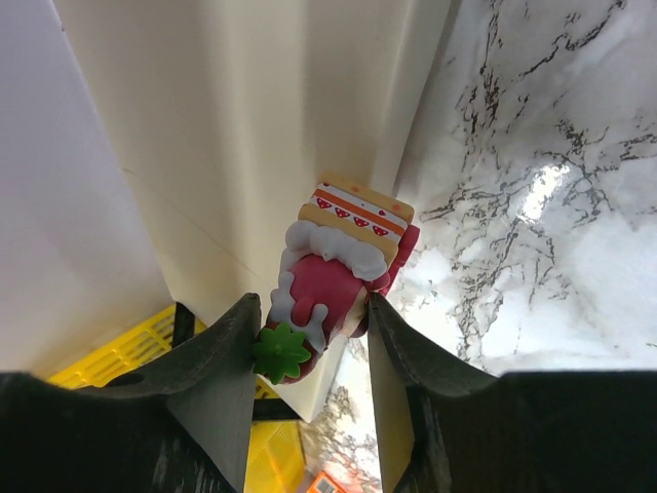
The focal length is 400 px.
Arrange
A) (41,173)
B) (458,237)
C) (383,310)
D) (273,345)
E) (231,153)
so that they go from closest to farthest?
(273,345)
(383,310)
(458,237)
(231,153)
(41,173)

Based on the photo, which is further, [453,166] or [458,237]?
[458,237]

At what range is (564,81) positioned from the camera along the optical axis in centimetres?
11.9

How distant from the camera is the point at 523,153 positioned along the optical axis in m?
0.140

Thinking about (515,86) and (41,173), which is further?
(41,173)

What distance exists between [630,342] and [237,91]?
0.194 metres

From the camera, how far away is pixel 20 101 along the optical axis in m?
0.347

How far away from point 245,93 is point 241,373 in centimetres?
13.7

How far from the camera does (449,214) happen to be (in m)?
0.179

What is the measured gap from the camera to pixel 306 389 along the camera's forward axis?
1.262 ft

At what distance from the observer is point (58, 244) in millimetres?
447

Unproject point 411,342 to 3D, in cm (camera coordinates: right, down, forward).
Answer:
(1.9, 2.2, 9.5)

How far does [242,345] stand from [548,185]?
0.117 m

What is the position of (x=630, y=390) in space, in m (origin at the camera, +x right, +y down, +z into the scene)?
(0.026, 0.012, 0.034)

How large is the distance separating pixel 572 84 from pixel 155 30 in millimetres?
182

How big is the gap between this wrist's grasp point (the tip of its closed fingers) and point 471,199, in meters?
0.077

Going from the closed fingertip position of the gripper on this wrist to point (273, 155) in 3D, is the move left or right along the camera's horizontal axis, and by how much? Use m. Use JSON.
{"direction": "left", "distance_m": 0.021}

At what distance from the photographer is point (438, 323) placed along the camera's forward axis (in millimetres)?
233

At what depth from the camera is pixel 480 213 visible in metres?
0.167

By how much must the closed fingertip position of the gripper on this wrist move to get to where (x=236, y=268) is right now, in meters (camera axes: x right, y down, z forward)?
(-0.068, -0.004, 0.168)

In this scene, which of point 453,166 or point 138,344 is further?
point 138,344

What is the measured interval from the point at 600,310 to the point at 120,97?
0.297 m

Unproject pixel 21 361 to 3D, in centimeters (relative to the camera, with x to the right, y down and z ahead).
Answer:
(-39.0, 14.1, 50.0)

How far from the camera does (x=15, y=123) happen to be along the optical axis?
13.95 inches

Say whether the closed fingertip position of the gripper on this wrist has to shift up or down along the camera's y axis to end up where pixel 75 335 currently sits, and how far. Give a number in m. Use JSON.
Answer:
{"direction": "down", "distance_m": 0.098}

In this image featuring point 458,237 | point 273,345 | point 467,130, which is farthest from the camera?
point 458,237

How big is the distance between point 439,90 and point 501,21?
3.1cm
